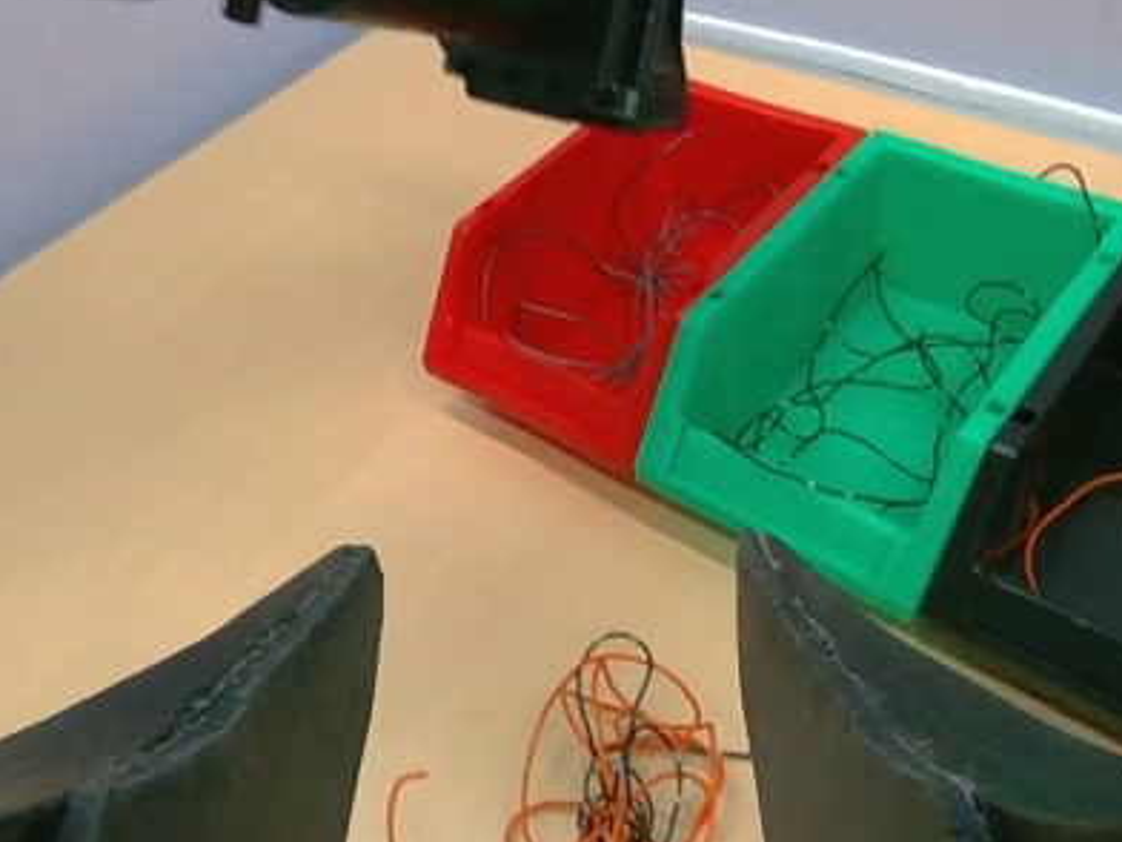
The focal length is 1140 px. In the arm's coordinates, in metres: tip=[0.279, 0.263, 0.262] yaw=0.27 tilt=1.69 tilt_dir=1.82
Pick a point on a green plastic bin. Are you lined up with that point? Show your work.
Green plastic bin: pixel (840, 385)
Where the gripper would land if lowered straight down: below the picture
Gap right in the picture ≈ 0.076 m
Gap up in the picture ≈ 0.265 m
Picture right, in the arm's axes = (cos(yaw), sin(yaw)) = (cos(0.27), sin(0.27)) = (0.964, 0.267)
Picture up, in the arm's axes = (-sin(yaw), cos(yaw)) = (-0.267, 0.964)
Move = gap right * picture right + gap up * picture up = 0.076 * (0.964, 0.267) + 0.265 * (-0.267, 0.964) = (0.003, 0.276) m
Goal = tip + move = (0.279, 0.263) + (0.003, 0.276) = (0.282, 0.539) m
Distance to move = sqrt(0.003^2 + 0.276^2) = 0.276 m
Lined up (within 0.02 m)? 0.276 >= 0.02, so no
